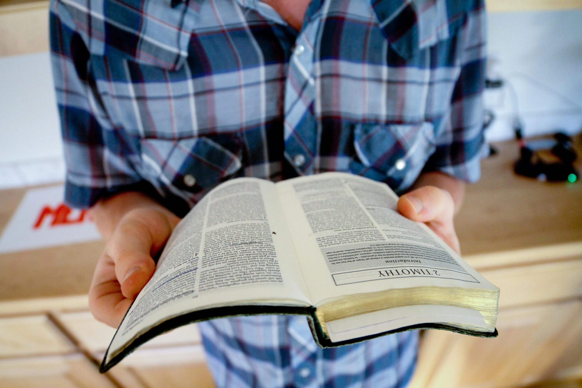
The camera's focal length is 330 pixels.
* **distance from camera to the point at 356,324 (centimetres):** 23.2
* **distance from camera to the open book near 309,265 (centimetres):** 26.1
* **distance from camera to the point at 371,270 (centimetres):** 25.2
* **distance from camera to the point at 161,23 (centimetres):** 36.1
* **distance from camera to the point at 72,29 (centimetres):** 35.7
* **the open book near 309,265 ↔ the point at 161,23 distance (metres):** 0.303
